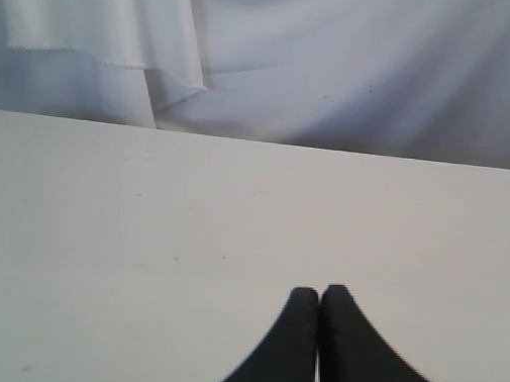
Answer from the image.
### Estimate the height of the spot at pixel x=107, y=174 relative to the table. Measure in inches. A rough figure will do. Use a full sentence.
Measured up from the table, the spot at pixel x=107, y=174 is at 0 inches.

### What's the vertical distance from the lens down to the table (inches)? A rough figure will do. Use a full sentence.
The lens's height over the table is 11 inches.

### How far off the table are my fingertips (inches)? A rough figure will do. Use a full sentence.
The fingertips are 7 inches off the table.

